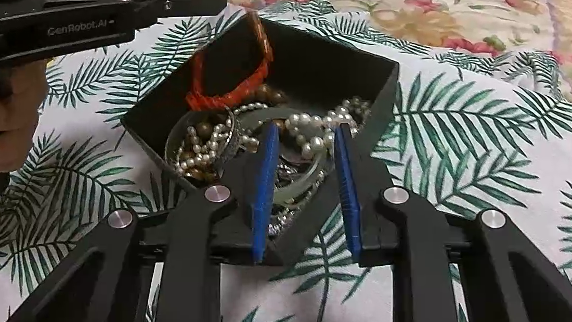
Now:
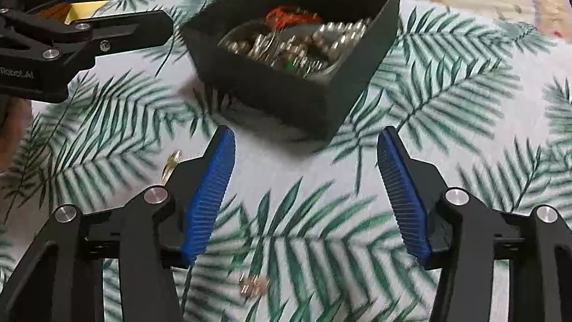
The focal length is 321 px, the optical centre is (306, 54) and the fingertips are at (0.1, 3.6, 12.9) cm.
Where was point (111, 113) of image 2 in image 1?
[71, 190]
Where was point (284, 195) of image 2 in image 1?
out of view
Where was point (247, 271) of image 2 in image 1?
out of view
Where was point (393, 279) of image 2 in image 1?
out of view
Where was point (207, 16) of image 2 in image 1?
[149, 108]
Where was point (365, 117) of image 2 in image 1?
[339, 238]
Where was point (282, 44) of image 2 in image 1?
[246, 134]
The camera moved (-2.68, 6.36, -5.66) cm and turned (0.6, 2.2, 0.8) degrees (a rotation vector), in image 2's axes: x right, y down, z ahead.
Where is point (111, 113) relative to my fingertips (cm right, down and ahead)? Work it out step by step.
In image 1: (71, 190)
Lens distortion: too large to triangulate
Depth by eye ≈ 24.1 cm
Right of the camera ≈ -17.1 cm
Down from the camera ≈ 5.2 cm
From the fingertips = (right, down, depth) - fingertips = (-17.1, 5.2, 24.1) - (0.1, 3.6, 12.9) = (-17.2, 1.6, 11.2) cm
Between the fingers? no
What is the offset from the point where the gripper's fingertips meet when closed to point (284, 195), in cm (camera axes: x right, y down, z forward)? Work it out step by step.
In image 1: out of view, so can't triangulate
Depth by eye ≈ 17.9 cm
Right of the camera ≈ -1.3 cm
Down from the camera ≈ 8.5 cm
From the fingertips = (right, down, depth) - fingertips = (-1.3, 8.5, 17.9) - (0.1, 3.6, 12.9) = (-1.4, 4.9, 5.0) cm
Between the fingers? no
